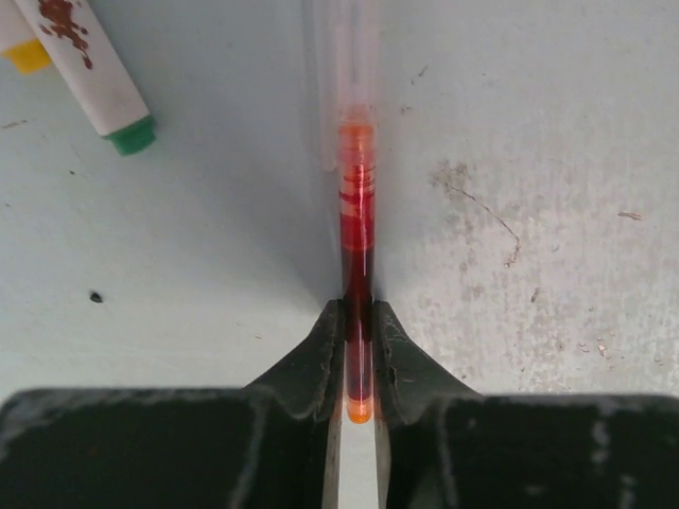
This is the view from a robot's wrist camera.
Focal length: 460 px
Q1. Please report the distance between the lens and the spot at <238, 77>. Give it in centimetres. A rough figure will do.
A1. Somewhere near 11 cm.

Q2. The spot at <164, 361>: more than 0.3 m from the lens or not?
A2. nope

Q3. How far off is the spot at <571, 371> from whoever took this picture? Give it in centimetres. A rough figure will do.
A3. About 17 cm.

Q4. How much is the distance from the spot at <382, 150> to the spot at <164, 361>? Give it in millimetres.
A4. The distance is about 109 mm.

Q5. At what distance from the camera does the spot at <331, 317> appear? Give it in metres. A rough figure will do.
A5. 0.12 m, roughly.

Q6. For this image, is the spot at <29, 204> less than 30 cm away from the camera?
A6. yep

